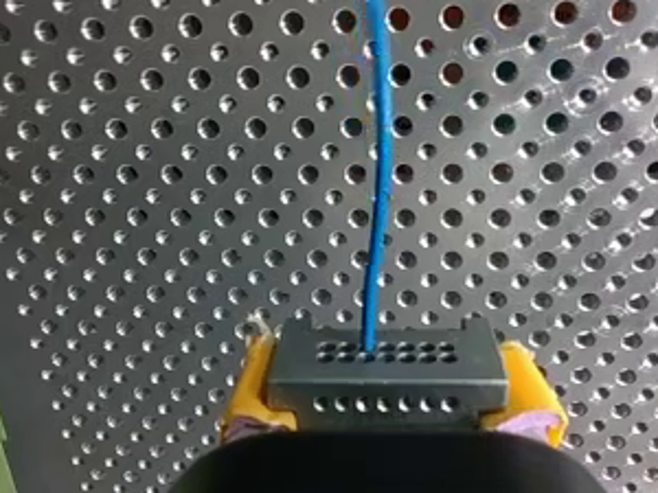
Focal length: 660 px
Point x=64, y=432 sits 37.7 cm from the camera.
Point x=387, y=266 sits 29.4 cm from the camera.
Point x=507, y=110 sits 25.4 cm from the camera.
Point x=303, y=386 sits 11.1 cm from the camera.
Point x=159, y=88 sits 27.8 cm from the camera.
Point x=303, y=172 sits 28.4 cm from the camera.
